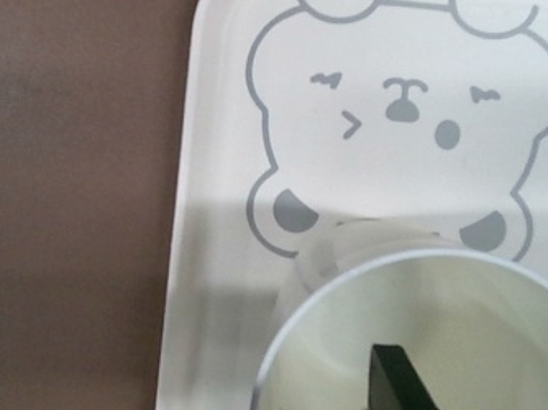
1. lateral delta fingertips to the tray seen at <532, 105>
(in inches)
right: 4.4 in
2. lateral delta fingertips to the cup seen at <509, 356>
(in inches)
right: 3.7 in
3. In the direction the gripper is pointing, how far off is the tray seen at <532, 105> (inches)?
approximately 1.8 in
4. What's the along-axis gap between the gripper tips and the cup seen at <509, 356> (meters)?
approximately 0.021 m
